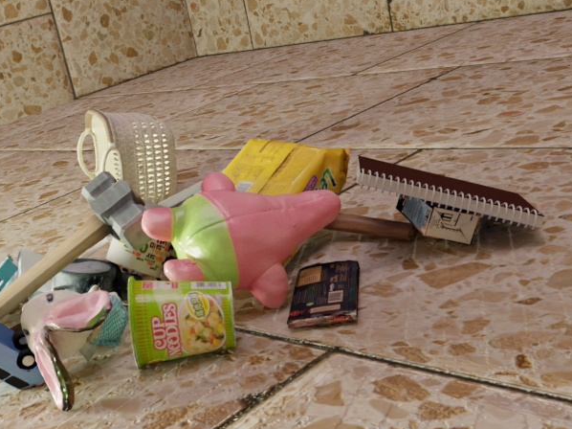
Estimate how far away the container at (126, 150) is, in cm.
160.1
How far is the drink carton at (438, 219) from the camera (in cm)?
109.4
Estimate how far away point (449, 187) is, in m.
1.060
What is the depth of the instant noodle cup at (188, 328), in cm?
93.1
